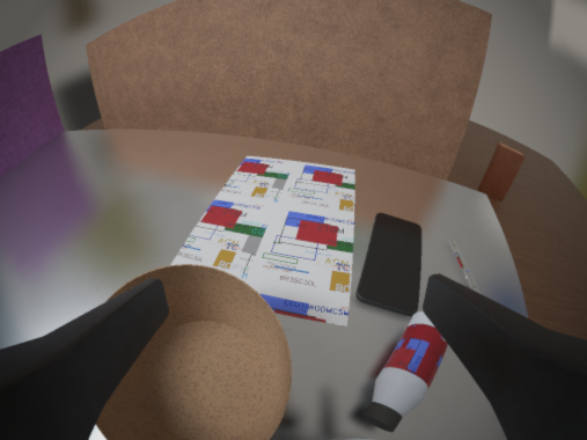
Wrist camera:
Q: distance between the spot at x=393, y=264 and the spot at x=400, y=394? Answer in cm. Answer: 15.5
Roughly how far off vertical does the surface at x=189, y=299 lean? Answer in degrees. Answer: 16
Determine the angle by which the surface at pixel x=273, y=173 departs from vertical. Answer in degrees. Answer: 90
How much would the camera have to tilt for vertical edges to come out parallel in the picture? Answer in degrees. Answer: 43
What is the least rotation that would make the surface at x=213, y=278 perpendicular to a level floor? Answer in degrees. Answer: 5
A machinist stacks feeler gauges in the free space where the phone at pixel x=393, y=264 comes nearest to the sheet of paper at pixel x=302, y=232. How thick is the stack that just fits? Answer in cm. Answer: 0.6
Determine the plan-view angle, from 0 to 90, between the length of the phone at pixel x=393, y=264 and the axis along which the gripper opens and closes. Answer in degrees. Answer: 67
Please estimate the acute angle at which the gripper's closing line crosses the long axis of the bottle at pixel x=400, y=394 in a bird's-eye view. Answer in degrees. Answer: 49
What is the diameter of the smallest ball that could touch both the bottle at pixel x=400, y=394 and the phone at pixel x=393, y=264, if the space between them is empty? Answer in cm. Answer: 1.2
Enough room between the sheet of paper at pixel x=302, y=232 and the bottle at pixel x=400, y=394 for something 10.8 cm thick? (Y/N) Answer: N
